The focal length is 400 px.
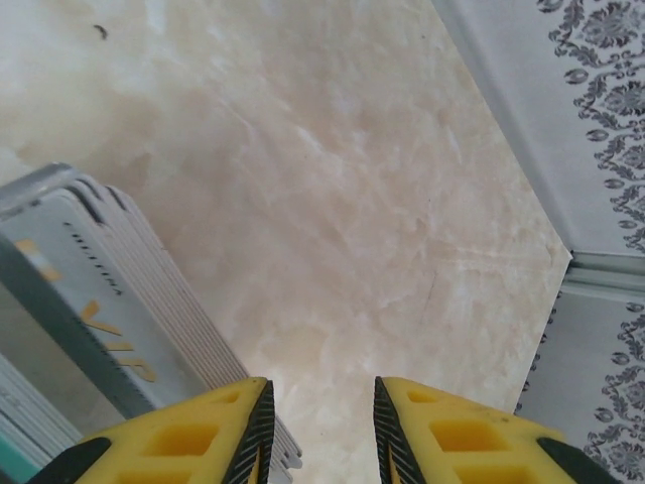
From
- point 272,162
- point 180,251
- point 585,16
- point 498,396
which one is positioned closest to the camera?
point 180,251

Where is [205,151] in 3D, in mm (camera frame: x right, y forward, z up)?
(-49, 166, 40)

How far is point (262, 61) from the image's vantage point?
17.8 cm

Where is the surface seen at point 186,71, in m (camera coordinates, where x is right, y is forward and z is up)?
(-0.055, 0.159, 0.071)

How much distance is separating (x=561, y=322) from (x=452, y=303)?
0.829ft

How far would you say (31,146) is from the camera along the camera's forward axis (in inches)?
5.13

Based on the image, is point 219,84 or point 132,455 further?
point 219,84

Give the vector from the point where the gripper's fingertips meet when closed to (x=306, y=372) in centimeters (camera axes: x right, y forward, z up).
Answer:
(-0.9, 11.5, -3.1)

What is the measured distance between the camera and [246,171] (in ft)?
0.584

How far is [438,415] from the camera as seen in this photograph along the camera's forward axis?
0.071 metres

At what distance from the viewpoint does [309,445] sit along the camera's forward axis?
213 mm

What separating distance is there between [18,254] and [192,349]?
1.75 inches

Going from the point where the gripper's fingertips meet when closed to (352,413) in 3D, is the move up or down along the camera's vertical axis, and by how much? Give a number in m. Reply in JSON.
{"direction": "down", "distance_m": 0.063}

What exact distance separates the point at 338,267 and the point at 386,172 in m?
0.064

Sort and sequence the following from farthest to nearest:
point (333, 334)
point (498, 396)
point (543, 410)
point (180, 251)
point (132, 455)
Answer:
point (543, 410) > point (498, 396) > point (333, 334) > point (180, 251) > point (132, 455)

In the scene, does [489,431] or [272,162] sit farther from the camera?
[272,162]

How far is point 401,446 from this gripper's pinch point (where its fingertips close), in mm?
32

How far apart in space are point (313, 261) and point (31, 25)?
0.469 ft

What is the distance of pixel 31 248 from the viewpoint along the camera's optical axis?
8.4 centimetres

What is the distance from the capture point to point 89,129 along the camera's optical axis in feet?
0.459

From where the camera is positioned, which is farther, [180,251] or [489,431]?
[180,251]

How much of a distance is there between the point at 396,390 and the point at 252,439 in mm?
30

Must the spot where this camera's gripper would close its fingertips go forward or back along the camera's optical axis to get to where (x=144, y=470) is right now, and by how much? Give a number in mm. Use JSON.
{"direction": "back", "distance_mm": 35}

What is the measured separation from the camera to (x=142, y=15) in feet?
0.482

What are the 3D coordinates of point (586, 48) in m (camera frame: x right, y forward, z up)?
(0.177, 0.264, 0.133)

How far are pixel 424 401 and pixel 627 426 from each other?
40.8 cm

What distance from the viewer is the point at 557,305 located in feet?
1.530
